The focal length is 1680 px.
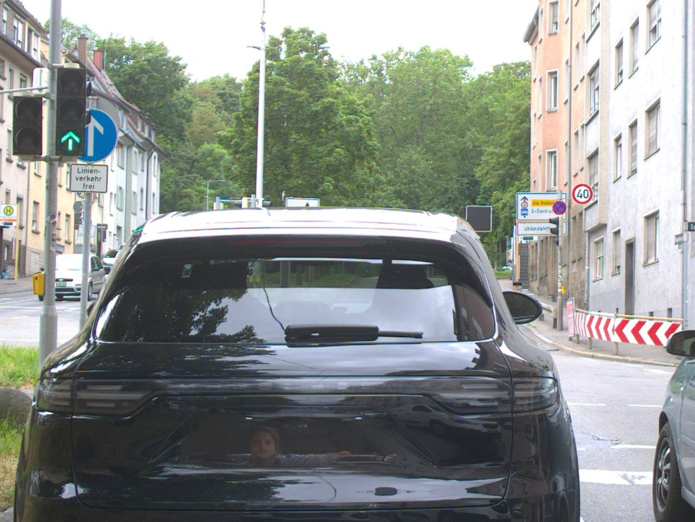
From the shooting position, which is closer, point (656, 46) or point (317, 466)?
point (317, 466)

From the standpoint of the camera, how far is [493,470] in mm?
5227

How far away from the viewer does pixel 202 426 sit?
17.1 feet

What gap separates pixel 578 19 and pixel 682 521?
56366 millimetres

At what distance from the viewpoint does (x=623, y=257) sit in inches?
1940

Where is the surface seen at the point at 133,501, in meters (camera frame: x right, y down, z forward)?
(-0.68, 0.76, 5.36)

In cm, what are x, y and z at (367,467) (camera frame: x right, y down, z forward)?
(6, 64, 524)

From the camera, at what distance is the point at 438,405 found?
5.15 meters

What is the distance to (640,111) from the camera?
4631cm

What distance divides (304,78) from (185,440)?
5707cm

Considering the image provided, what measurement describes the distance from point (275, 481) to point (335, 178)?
196 ft

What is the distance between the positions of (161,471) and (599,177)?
1942 inches

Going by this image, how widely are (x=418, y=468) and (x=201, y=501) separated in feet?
2.25

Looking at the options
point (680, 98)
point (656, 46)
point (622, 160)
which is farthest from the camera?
point (622, 160)

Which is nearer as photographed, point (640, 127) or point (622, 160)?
point (640, 127)

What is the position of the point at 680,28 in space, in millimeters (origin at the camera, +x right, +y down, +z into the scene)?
(7943, -5503, 39951)

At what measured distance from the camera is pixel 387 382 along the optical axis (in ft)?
17.0

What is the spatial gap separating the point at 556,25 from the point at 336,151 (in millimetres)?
11740

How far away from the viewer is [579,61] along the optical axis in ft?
207

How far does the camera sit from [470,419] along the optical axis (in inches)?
210

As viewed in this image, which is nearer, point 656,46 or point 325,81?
point 656,46

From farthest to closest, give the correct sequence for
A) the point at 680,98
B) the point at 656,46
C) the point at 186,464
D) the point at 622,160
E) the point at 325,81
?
1. the point at 325,81
2. the point at 622,160
3. the point at 656,46
4. the point at 680,98
5. the point at 186,464

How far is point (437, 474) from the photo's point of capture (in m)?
5.12
